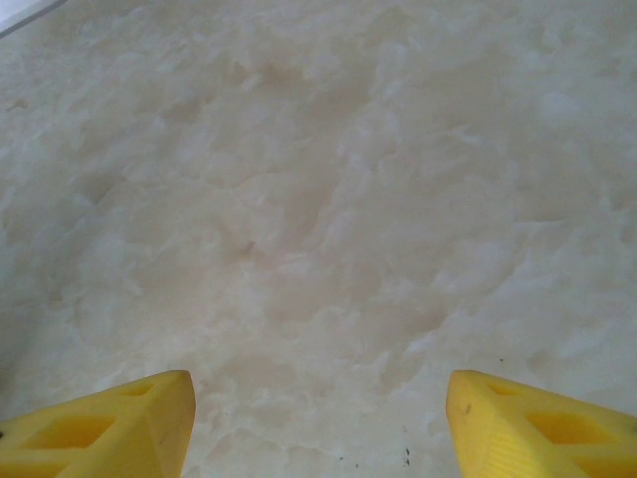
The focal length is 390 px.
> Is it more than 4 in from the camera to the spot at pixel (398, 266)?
Yes
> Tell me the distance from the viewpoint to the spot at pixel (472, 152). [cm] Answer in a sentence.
From where the picture was taken, the spot at pixel (472, 152) is about 21.9 cm away.
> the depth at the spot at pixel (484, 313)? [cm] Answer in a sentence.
The estimated depth of the spot at pixel (484, 313) from the camera is 19.2 cm.
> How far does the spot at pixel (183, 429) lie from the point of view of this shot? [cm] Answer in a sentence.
In this image, the depth of the spot at pixel (183, 429) is roughly 8.8 cm.
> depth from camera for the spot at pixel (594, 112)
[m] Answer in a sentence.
The spot at pixel (594, 112) has a depth from the camera of 0.206 m.
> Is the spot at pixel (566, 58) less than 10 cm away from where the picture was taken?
No
